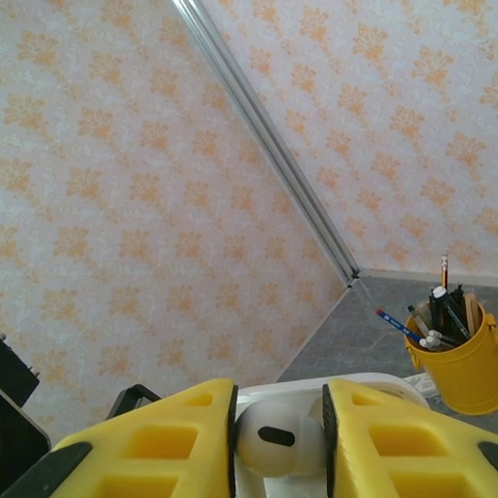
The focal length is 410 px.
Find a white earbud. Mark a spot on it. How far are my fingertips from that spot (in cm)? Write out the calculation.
Where the fingertips would meet: at (284, 398), depth ~ 9.3 cm
White earbud: at (277, 438), depth ~ 8.0 cm
Forward = object depth - fingertip depth = 8.0 - 9.3 = -1.3 cm
Right of the fingertips ~ -0.2 cm
Down from the fingertips ~ 0.3 cm
Total distance = sqrt(forward**2 + right**2 + down**2) = sqrt((-1.3)**2 + (-0.2)**2 + 0.3**2) = 1.3 cm
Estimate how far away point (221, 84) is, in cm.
76.0
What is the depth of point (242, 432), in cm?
8.1
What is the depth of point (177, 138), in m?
0.71
